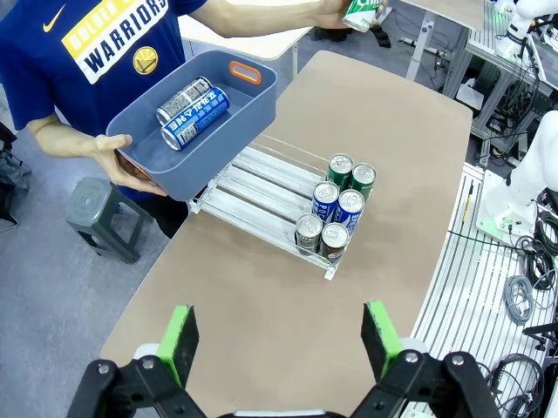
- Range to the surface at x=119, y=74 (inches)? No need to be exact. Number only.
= 21
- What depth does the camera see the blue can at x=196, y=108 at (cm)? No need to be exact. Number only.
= 52
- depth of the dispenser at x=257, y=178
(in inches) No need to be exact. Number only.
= 31
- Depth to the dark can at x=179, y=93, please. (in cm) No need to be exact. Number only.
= 53
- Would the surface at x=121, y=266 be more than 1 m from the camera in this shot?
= yes
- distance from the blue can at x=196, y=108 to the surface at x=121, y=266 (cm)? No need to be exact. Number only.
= 142
